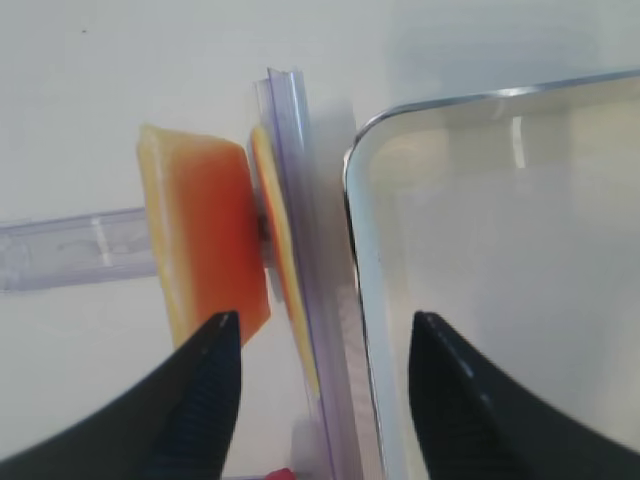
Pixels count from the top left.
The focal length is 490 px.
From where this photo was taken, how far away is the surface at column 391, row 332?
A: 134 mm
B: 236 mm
B
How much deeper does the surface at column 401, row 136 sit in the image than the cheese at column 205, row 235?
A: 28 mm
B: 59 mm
B
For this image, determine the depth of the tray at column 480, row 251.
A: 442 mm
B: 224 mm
B
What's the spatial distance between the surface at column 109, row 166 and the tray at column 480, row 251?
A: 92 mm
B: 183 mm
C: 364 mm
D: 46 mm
B
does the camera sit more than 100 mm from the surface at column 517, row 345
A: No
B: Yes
B
